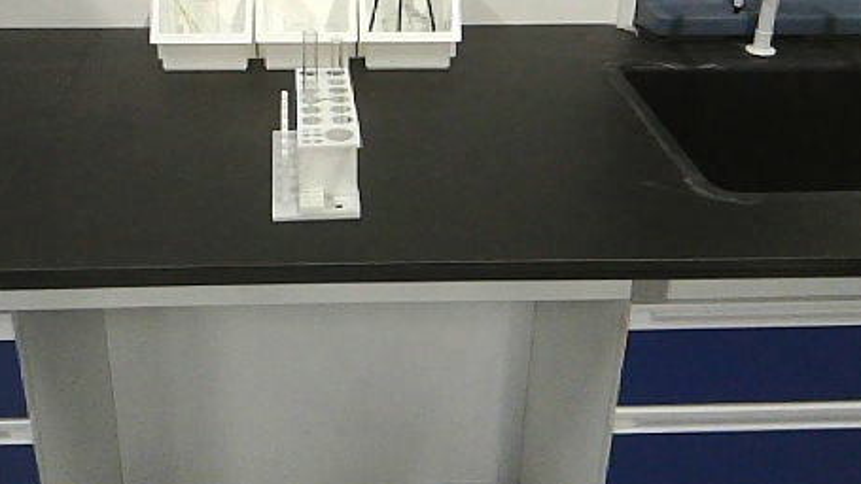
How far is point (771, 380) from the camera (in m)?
1.067
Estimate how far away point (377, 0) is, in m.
1.570
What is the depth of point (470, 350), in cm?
147.4
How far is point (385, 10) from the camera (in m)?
1.579
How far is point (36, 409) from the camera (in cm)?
107.3
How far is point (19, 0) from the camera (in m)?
1.607
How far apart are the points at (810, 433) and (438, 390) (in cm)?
57.3
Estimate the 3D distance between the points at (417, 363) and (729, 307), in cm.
56.3
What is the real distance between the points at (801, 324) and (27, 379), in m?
0.871
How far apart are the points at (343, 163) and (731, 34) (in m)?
0.827
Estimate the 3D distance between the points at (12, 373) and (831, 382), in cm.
93.3
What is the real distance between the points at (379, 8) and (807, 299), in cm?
81.7
